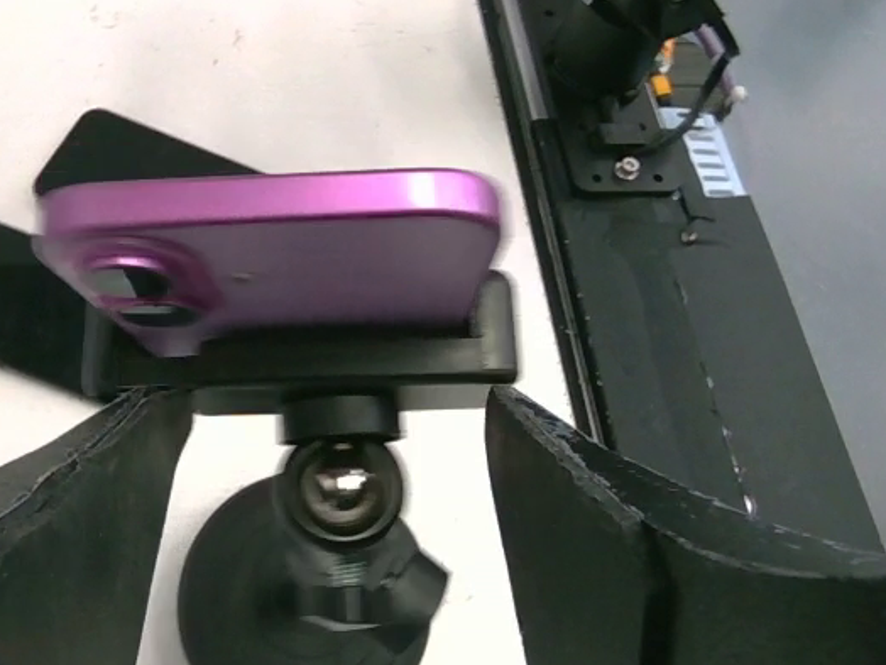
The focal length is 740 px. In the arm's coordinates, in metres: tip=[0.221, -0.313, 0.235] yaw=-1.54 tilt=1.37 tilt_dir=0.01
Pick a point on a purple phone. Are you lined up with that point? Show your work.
Purple phone: at (286, 249)
Spot straight below the gripper: (328, 407)
Error right in the image ~ -0.010 m
Error up in the image ~ 0.009 m
Image right, in the arm's axes = (cos(yaw), sin(yaw)) = (cos(-1.54), sin(-1.54)) = (0.031, -1.000)
Image up, in the arm's axes = (-sin(yaw), cos(yaw)) = (1.000, 0.031)
Move = error right * image right + error up * image up = -0.010 * (0.031, -1.000) + 0.009 * (1.000, 0.031) = (0.009, 0.010) m
Target = tip + move = (0.221, -0.313) + (0.009, 0.010) = (0.230, -0.303) m
Distance to move = sqrt(0.009**2 + 0.010**2) = 0.013 m
Lined up (within 0.02 m)? 0.013 < 0.02, so yes
